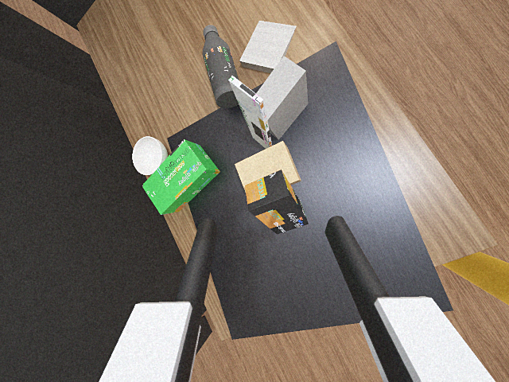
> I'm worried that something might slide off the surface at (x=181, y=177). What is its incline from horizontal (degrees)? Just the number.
0
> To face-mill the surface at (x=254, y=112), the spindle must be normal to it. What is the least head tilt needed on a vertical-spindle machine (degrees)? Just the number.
78
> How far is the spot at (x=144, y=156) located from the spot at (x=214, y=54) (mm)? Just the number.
281
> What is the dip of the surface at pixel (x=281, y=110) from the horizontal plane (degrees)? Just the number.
90
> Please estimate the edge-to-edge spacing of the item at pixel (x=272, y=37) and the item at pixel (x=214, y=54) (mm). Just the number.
12
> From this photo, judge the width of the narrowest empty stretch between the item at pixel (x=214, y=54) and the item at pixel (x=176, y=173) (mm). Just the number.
93
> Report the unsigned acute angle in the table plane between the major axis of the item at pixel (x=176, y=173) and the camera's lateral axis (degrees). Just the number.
40
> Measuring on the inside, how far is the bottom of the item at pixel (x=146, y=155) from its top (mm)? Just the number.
38
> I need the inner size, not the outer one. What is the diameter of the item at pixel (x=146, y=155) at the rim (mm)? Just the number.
84
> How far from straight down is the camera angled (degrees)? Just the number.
18
